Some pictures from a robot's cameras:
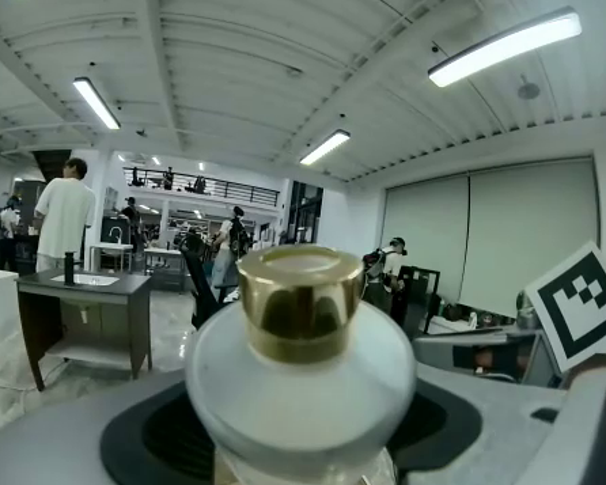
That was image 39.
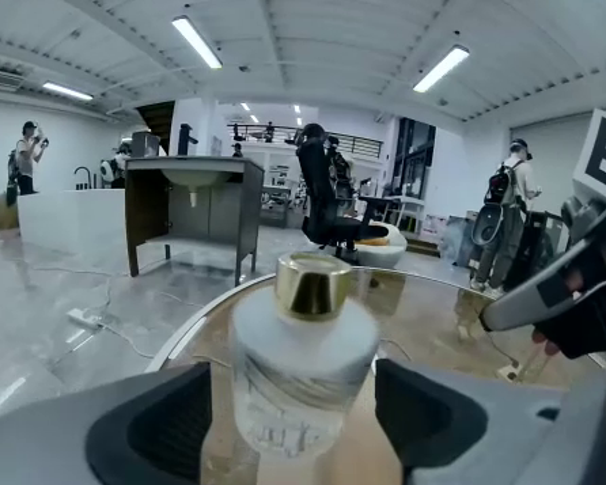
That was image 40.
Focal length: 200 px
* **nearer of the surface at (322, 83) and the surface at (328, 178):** The surface at (328, 178).
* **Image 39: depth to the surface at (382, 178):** 4.06 m.
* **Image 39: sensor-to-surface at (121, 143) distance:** 3.01 m.
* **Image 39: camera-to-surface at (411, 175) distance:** 3.39 m.
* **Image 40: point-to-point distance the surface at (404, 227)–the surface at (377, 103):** 3.00 m.
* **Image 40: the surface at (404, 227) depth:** 5.06 m.
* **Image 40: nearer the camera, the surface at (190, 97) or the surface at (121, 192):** The surface at (121, 192).
